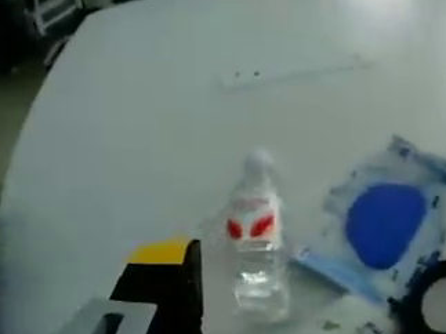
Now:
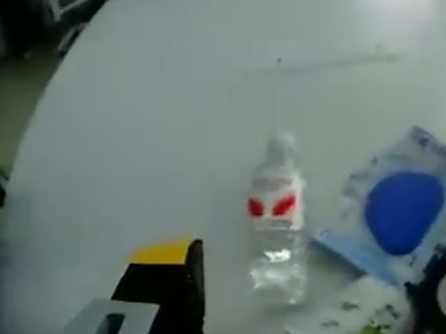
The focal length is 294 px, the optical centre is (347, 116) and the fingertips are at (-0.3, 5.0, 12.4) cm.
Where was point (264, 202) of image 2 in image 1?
[242, 223]
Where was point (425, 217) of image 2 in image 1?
[407, 229]
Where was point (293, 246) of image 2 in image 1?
[272, 267]
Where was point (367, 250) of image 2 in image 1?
[349, 266]
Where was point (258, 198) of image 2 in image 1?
[237, 219]
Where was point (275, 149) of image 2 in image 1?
[252, 168]
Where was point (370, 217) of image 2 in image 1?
[351, 232]
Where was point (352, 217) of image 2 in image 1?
[333, 233]
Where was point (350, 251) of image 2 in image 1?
[331, 269]
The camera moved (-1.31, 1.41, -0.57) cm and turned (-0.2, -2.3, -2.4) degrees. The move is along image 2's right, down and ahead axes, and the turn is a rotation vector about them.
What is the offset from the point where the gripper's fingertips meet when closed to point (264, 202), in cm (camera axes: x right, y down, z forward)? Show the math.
Match in image 1: (242, 223)
Lens distortion: too large to triangulate
Depth by eye ~ 23.5 cm
Right of the camera ~ -7.1 cm
Down from the camera ~ 7.3 cm
Offset = (right, down, depth) - fingertips = (-7.1, 7.3, 23.5) - (-0.3, 5.0, 12.4) = (-6.8, 2.3, 11.1) cm
Would closing now pinch that exact spot? no
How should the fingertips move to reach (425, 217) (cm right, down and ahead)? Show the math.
Match in image 1: (407, 229)
Lens distortion: too large to triangulate
Depth by eye ~ 29.7 cm
Right of the camera ~ 8.4 cm
Down from the camera ~ 10.9 cm
Offset = (right, down, depth) - fingertips = (8.4, 10.9, 29.7) - (-0.3, 5.0, 12.4) = (8.7, 5.9, 17.3) cm
Would closing now pinch that exact spot? no
